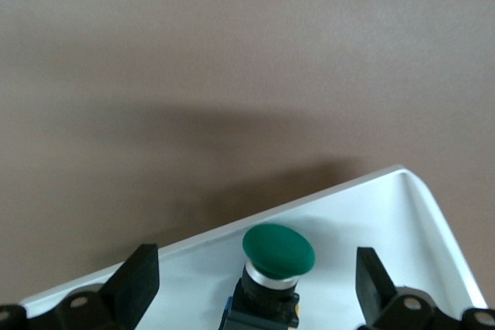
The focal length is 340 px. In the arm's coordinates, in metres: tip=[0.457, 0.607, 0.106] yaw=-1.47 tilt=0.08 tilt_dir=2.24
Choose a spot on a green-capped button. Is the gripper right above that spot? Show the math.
Green-capped button: at (278, 252)
Where the gripper would land: (265, 236)
Gap right in the image: about 0.007 m
Gap up in the image: about -0.007 m
Image right, in the arm's axes = (cos(yaw), sin(yaw)) = (cos(-1.47), sin(-1.47)) = (0.101, -0.995)
Image up, in the arm's axes = (-sin(yaw), cos(yaw)) = (0.995, 0.101)
Move = gap right * image right + gap up * image up = 0.007 * (0.101, -0.995) + (-0.007) * (0.995, 0.101) = (-0.006, -0.008) m
Target = tip + move = (0.457, 0.607) + (-0.006, -0.008) = (0.451, 0.599) m
Distance to move = sqrt((-0.006)^2 + (-0.008)^2) = 0.010 m
Lined up (within 0.02 m)? 0.010 < 0.02, so yes
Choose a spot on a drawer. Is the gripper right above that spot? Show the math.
Drawer: at (412, 223)
Where the gripper would land: (265, 236)
Gap right in the image: about 0.083 m
Gap up in the image: about 0.002 m
Image right, in the arm's axes = (cos(yaw), sin(yaw)) = (cos(-1.47), sin(-1.47)) = (0.101, -0.995)
Image up, in the arm's axes = (-sin(yaw), cos(yaw)) = (0.995, 0.101)
Move = gap right * image right + gap up * image up = 0.083 * (0.101, -0.995) + 0.002 * (0.995, 0.101) = (0.010, -0.082) m
Target = tip + move = (0.457, 0.607) + (0.010, -0.082) = (0.467, 0.525) m
Distance to move = sqrt(0.010^2 + (-0.082)^2) = 0.083 m
Lined up (within 0.02 m)? 0.083 >= 0.02, so no
